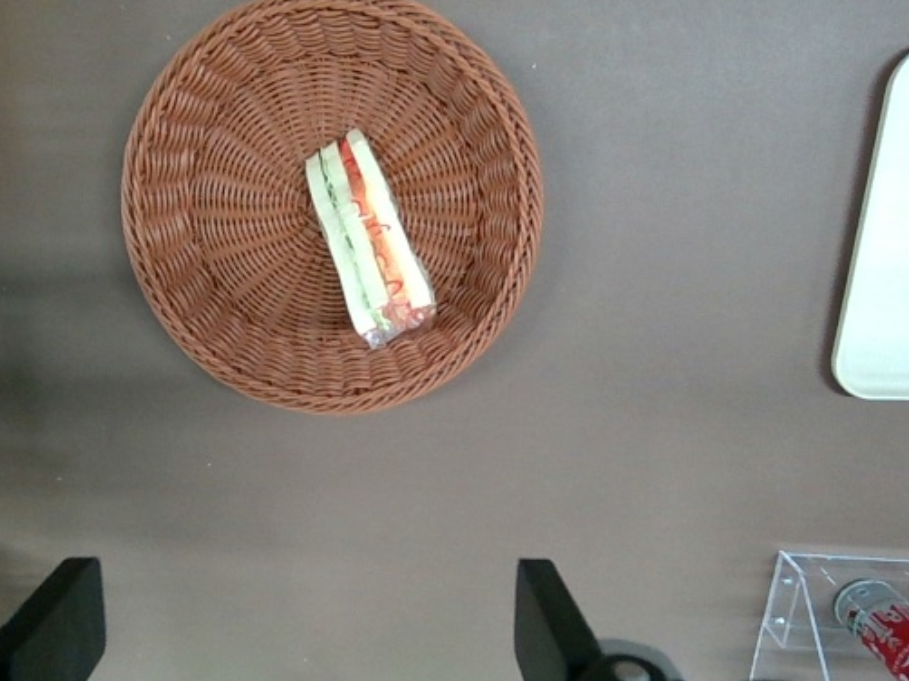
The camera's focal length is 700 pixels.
Query: Find the left/right offset of the basket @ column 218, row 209 relative to the tips of the gripper. Roughly is fine.
Result: Left by 10 cm
Query: Would the gripper still be short of the sandwich after advancing 60 cm in the direction it points? Write 1 for yes and 0 for no.
Result: 0
Query: For alignment with the sandwich, how should the TCP move across and up or down in its own frame? Roughly is fine.
Result: Right by 1 cm, up by 7 cm
Query: How far away along the pointing direction is the basket from the gripper fingertips? Roughly is fine.
Result: 39 cm
Query: Per the end effector's camera, does it need to go up or down to point at the basket?
Result: Up
